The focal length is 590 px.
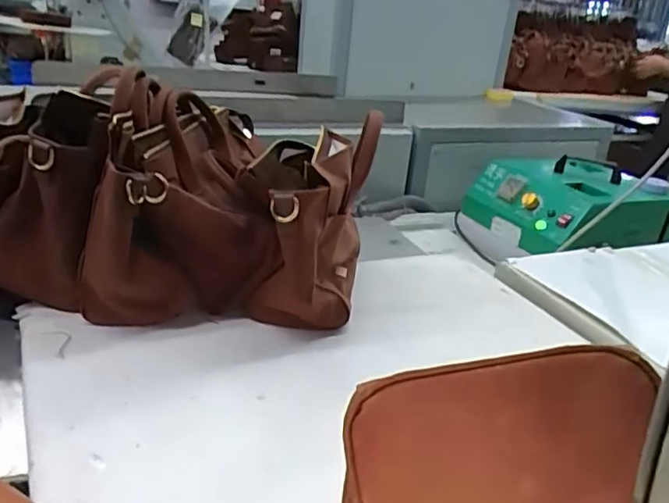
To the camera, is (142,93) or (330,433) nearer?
(330,433)

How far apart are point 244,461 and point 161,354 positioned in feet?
0.530

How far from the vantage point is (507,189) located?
130.9 centimetres

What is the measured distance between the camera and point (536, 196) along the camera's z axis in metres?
1.224

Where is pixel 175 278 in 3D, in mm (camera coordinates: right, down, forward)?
(-168, 28, 620)

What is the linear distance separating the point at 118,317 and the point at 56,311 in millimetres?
75

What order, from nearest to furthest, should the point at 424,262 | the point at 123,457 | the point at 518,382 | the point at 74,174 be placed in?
the point at 518,382
the point at 123,457
the point at 74,174
the point at 424,262

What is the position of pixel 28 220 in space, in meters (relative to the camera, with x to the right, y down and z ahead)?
(-0.309, -0.031, 0.595)

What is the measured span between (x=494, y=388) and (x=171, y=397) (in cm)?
37.1

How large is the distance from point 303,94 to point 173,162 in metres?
1.053

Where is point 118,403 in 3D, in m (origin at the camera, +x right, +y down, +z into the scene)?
(-0.187, 0.132, 0.511)

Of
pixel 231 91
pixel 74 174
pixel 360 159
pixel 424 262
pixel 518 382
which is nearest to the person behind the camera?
pixel 518 382

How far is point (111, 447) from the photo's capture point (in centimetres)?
47.5

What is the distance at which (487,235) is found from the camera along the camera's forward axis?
1.287 meters

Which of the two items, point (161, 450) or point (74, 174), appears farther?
point (74, 174)

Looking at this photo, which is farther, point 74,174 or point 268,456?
point 74,174

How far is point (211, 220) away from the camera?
616 millimetres

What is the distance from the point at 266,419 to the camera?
0.520 metres

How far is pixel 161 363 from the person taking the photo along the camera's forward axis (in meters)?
0.572

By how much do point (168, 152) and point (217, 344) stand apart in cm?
22.4

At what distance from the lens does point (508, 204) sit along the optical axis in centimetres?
128.5

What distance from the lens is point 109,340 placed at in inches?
23.82

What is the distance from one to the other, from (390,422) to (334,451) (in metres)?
0.295
